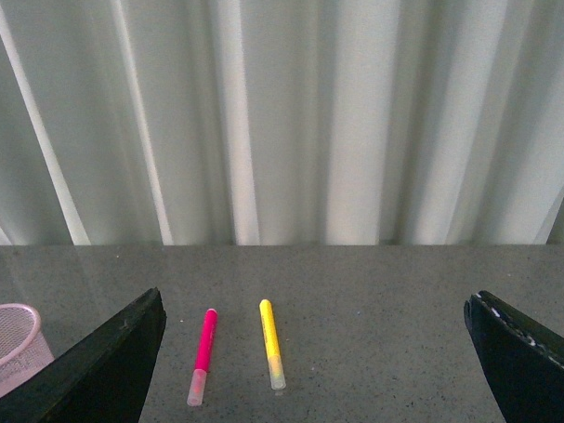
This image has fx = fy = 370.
depth of the surface at x=558, y=260
=> 0.600 meters.
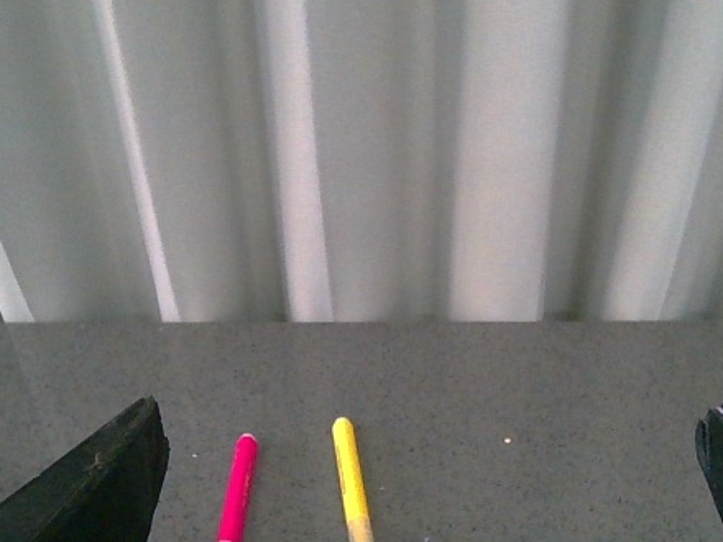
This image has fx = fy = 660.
depth of the surface at x=478, y=306
=> 0.656 meters.
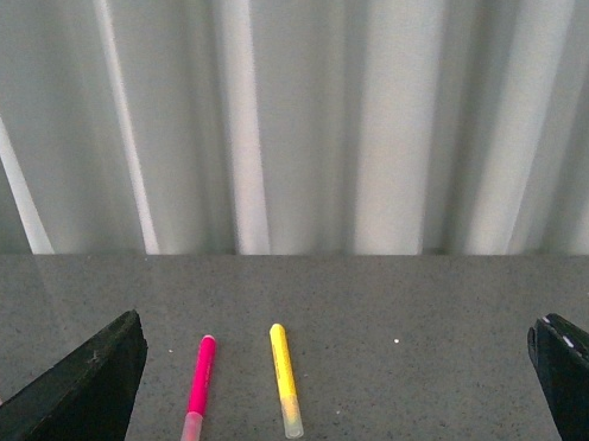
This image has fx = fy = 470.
depth of the surface at x=277, y=375
=> 0.456 meters.
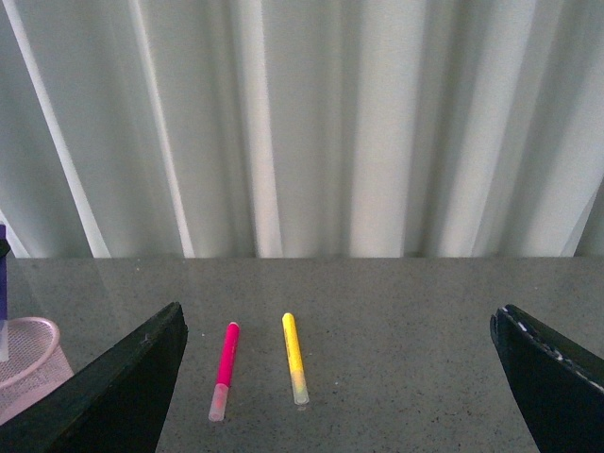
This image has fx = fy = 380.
depth of the surface at x=275, y=138
=> 0.547 meters.
